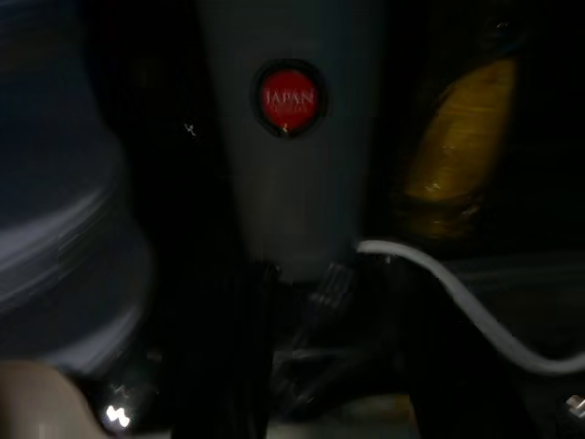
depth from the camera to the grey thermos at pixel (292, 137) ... 23.4 centimetres
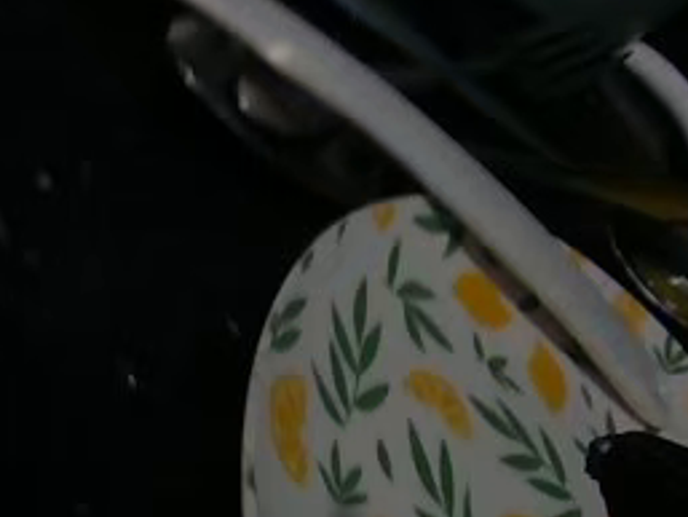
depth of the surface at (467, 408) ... 23.8 centimetres
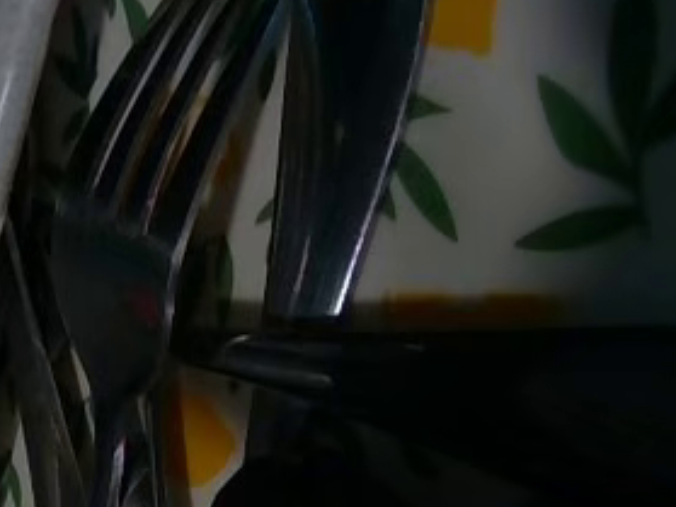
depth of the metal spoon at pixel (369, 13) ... 10.0 centimetres
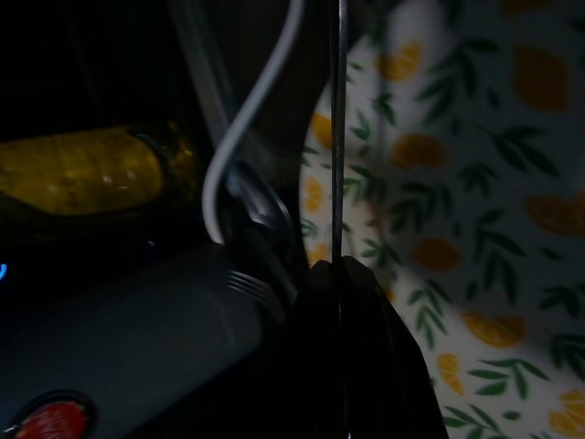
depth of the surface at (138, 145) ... 32.7 centimetres
